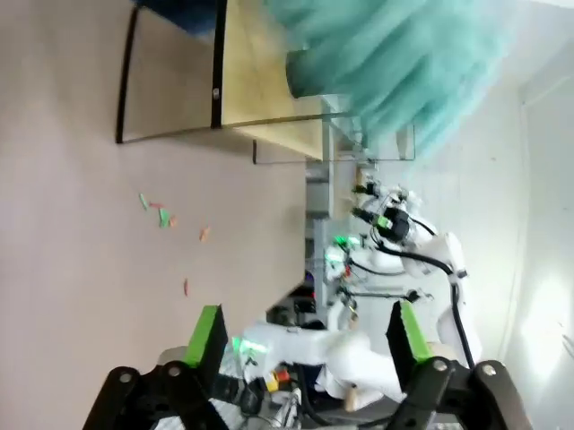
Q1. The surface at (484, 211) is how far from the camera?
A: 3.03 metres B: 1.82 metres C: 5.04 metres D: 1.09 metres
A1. A

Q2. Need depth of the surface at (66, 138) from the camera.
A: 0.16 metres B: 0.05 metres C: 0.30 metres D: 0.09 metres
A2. C

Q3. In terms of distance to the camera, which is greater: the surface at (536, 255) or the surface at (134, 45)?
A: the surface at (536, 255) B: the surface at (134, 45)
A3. A

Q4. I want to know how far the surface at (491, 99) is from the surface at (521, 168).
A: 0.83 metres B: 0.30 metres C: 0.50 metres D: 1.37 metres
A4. A

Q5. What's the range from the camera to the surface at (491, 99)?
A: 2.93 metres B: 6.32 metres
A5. A

